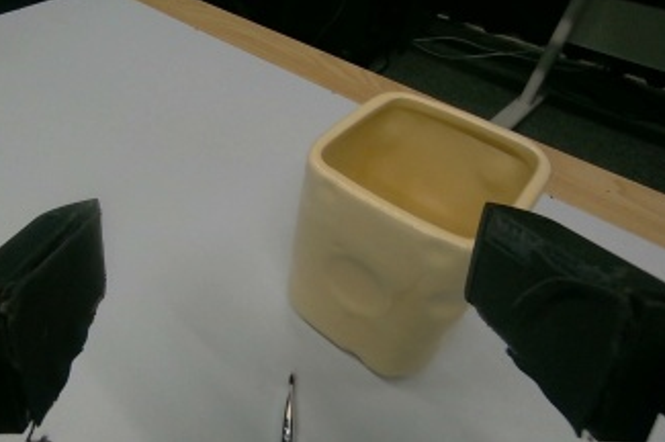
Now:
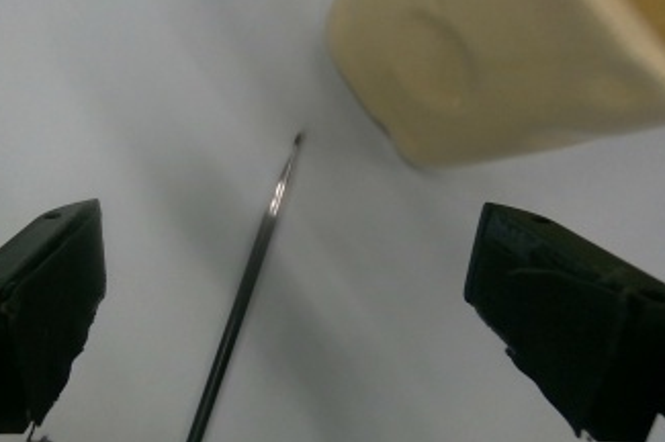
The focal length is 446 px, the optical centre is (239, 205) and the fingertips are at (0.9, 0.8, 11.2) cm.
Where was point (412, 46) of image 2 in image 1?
[339, 277]
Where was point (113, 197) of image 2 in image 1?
out of view
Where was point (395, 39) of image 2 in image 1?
[329, 278]
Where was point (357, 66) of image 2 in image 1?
[316, 309]
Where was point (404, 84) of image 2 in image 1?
[347, 307]
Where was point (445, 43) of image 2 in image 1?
[357, 269]
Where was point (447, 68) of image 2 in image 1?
[362, 282]
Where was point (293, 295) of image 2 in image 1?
out of view
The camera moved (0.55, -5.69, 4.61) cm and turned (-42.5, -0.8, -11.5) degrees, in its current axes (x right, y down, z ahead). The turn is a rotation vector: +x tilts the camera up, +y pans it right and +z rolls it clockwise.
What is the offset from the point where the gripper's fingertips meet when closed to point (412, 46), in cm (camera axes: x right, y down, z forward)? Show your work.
Match in image 1: (339, 277)
Lens distortion: small
With the camera's turn undone = (339, 277) rotated by (42.5, 0.8, 11.5) degrees = (382, -60)
Disparity in y = -60 - 46 = -106 px
Pixels from centre = -60 - 205 = -265 px
Depth = (focal length * move down - pixels from centre * move ahead) / disparity = (446 * (-5.69) - (-265) * 4.61) / (-106) = (-2537.74 - (-1221.65)) / (-106) = -1316.09 / (-106) = 12.4 cm
Right of the camera = (x - centre x) * depth / focal length = (412 - 239) * 12.4 / 446 = 4.8 cm
Down from the camera = (y - centre y) * depth / focal length = (46 - 205) * 12.4 / 446 = -4.4 cm
From the fingertips = (right, down, depth) - fingertips = (4.8, -4.4, 12.4) - (0.9, 0.8, 11.2) = (3.9, -5.2, 1.2) cm
Would the fingertips close on that exact spot? no
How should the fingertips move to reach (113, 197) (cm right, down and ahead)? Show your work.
Match in image 1: out of view, so can't triangulate
Depth ~ 18.1 cm
Right of the camera = (x - centre x) * depth / focal length = (113 - 239) * 18.1 / 446 = -5.1 cm
Down from the camera = (y - centre y) * depth / focal length = (197 - 205) * 18.1 / 446 = -0.3 cm
From the fingertips = (right, down, depth) - fingertips = (-5.1, -0.3, 18.1) - (0.9, 0.8, 11.2) = (-6.0, -1.1, 6.9) cm
Would the fingertips close on that exact spot? no
